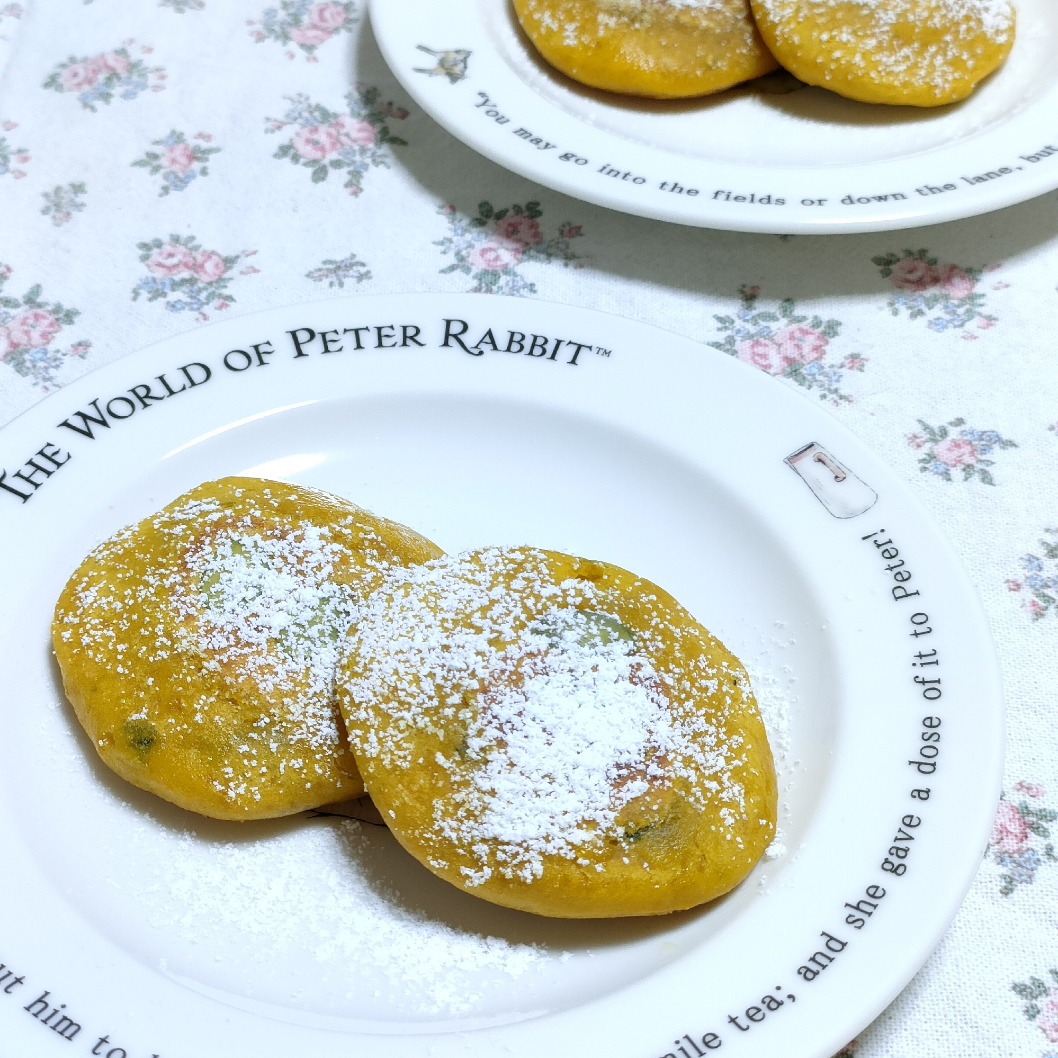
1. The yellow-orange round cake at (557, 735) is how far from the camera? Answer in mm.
264
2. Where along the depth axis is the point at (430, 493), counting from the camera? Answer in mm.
331
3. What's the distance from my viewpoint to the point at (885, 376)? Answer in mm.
369
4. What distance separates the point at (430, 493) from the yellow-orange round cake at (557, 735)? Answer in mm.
81
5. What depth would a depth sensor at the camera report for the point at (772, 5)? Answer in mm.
385
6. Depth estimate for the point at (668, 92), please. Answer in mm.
394
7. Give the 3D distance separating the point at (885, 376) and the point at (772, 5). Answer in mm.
92
